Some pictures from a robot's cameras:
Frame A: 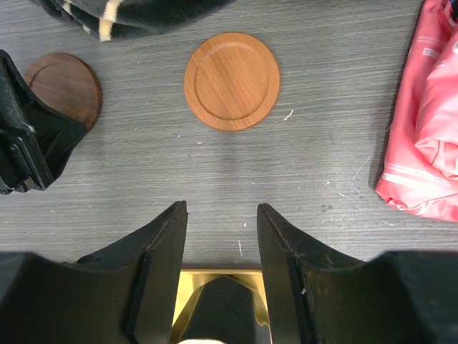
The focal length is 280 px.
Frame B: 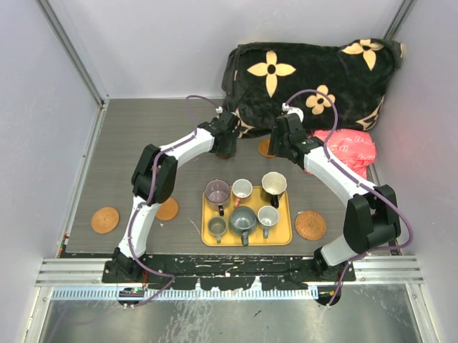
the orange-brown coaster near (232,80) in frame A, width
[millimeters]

90 millimeters

